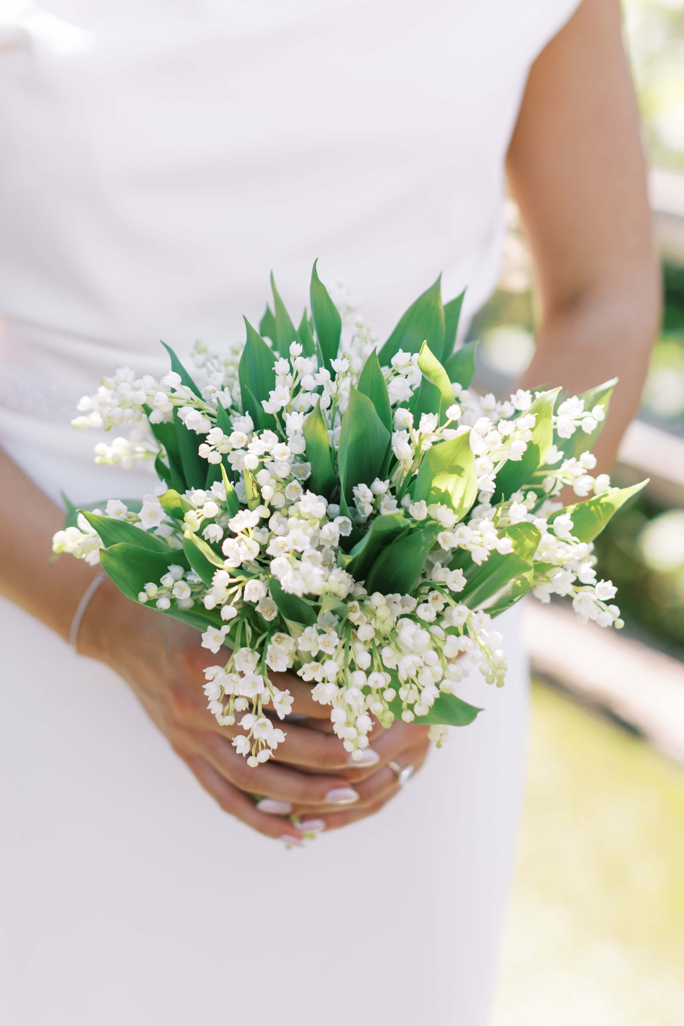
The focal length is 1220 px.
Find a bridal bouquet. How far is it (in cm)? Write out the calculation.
Pixel: (345, 515)
Endpoints: (70, 511), (603, 523)
Apparent span = √((603 − 70)² + (523 − 511)²) = 533 px
True span ≈ 22.6 cm
Distance from the camera = focal length × true span / apparent span = 1220 × 22.6 / 533 = 51.7 cm
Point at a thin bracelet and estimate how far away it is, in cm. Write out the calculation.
Pixel: (82, 610)
Endpoints: (70, 644), (99, 574)
Apparent span = √((99 − 70)² + (644 − 574)²) = 76 px
True span ≈ 4.1 cm
Distance from the camera = focal length × true span / apparent span = 1220 × 4.1 / 76 = 65.8 cm
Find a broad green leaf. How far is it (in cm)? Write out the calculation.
Pixel: (153, 571)
Endpoints: (102, 549), (220, 626)
Apparent span = √((220 − 102)² + (626 − 549)²) = 141 px
True span ≈ 6.1 cm
Distance from the camera = focal length × true span / apparent span = 1220 × 6.1 / 141 = 52.8 cm
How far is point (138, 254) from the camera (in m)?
0.659
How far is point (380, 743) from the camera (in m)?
0.623
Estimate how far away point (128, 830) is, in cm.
67.4
